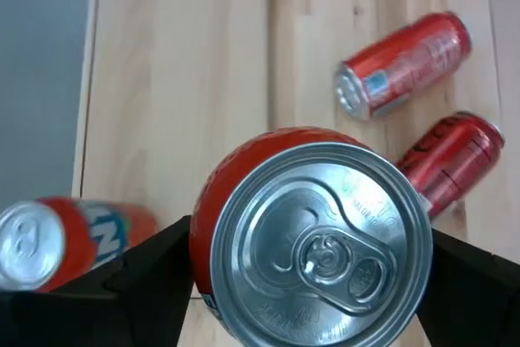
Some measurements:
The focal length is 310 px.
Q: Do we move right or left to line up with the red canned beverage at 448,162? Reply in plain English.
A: Measured against the claw, the red canned beverage at 448,162 lies right.
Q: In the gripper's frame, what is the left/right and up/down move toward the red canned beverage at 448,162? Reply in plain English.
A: The sideways and vertical offset from the gripper's axis to the red canned beverage at 448,162 is 5.7 in right and 1.0 in down.
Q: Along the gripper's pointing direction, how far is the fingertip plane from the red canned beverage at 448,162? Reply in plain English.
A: The remaining forward travel before the fingers are even with the red canned beverage at 448,162 is 6.3 in.
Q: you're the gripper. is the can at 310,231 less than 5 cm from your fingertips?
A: yes
